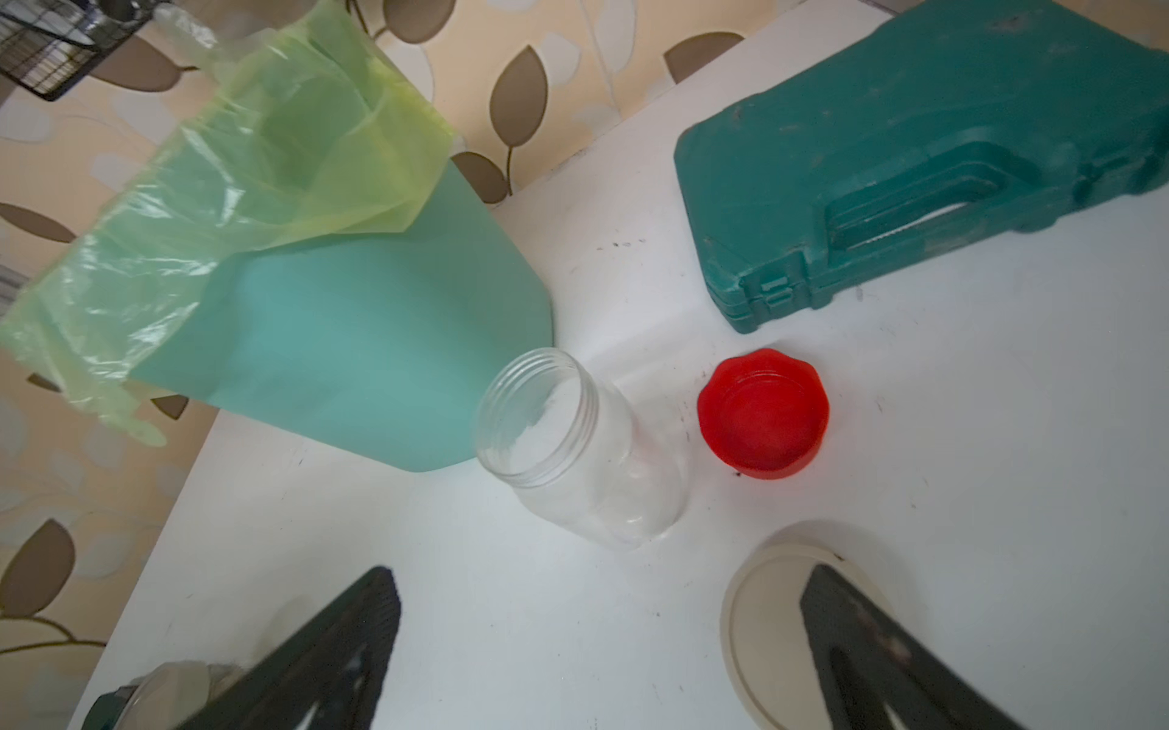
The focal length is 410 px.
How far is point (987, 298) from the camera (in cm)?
23.9
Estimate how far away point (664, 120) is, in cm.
50.0
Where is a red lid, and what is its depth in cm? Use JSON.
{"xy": [761, 399], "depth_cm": 26.6}
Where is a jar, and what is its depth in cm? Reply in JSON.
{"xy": [562, 439], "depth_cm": 19.0}
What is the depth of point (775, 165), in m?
0.298
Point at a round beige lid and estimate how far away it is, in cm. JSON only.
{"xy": [761, 627], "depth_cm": 20.2}
